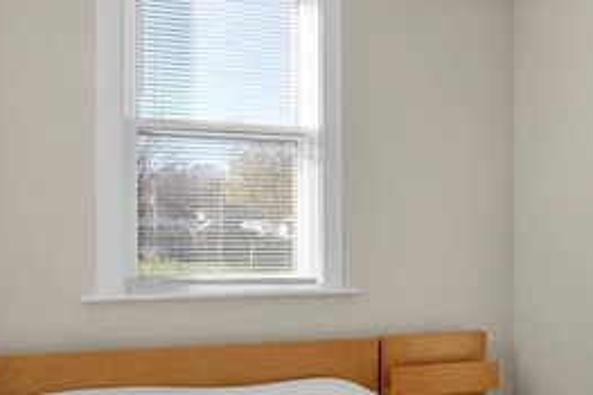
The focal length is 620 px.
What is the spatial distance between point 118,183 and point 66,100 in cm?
37

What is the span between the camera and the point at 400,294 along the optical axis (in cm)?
279

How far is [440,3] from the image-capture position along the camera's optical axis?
2.95 meters

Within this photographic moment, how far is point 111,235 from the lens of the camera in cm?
241

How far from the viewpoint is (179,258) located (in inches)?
99.0

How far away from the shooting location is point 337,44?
8.97ft

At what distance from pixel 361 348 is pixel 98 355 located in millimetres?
1084

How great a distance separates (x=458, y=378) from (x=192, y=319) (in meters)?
1.19

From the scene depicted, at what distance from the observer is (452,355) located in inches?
108

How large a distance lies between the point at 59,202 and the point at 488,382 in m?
1.97

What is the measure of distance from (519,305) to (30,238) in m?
2.20

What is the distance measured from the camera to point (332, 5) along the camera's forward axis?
8.98 ft

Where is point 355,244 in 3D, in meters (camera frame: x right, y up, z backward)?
(0.26, -0.22, -2.73)

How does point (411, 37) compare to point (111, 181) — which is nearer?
point (111, 181)

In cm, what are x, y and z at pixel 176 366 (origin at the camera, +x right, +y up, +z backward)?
(-47, -67, -237)

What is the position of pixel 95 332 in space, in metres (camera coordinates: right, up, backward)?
(-0.79, -0.54, -2.39)

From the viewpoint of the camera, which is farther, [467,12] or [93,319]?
[467,12]

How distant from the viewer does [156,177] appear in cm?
251

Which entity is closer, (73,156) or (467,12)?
(73,156)

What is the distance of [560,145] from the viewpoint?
273 cm

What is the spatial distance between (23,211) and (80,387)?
0.70 m
